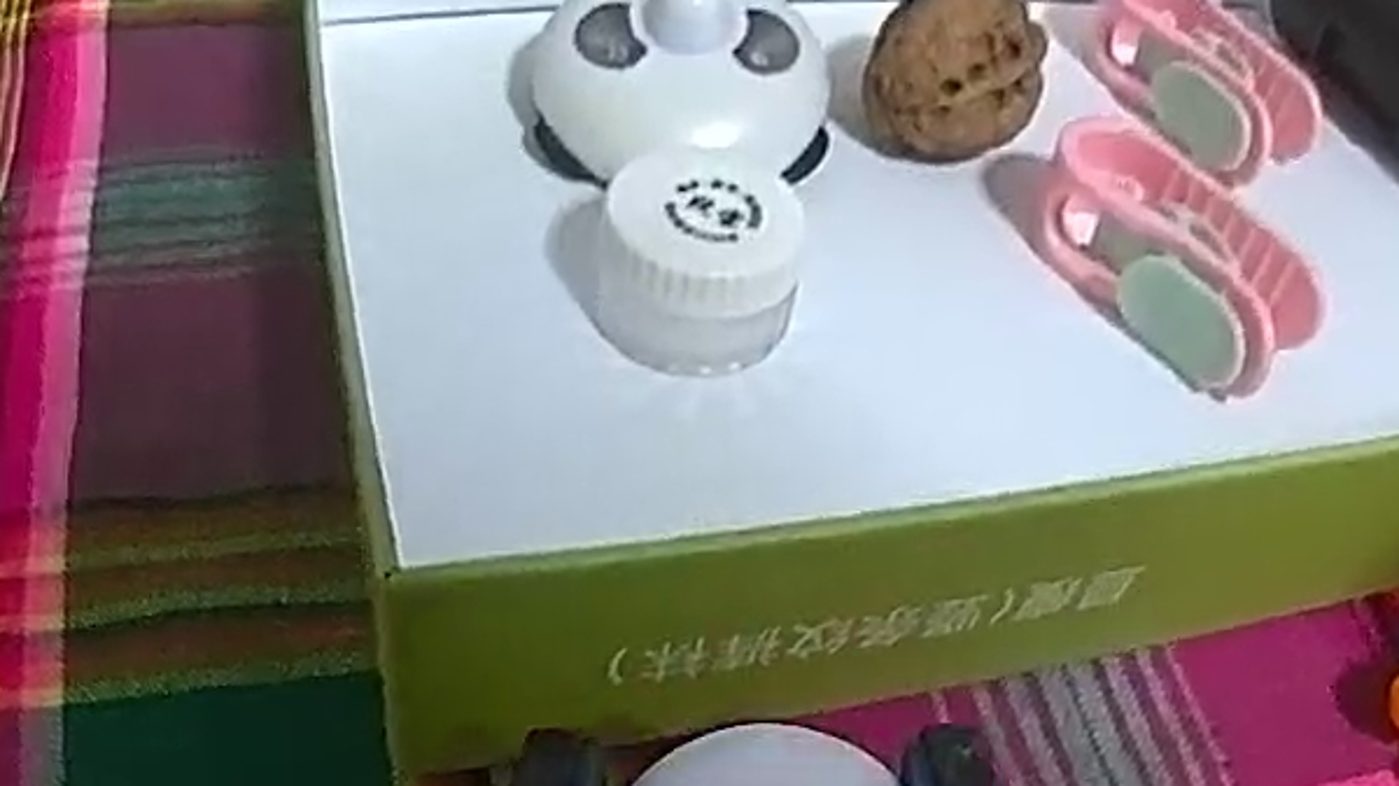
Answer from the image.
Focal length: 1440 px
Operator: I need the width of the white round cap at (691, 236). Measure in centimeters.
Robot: 2.6
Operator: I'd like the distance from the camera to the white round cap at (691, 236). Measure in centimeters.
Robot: 18.0
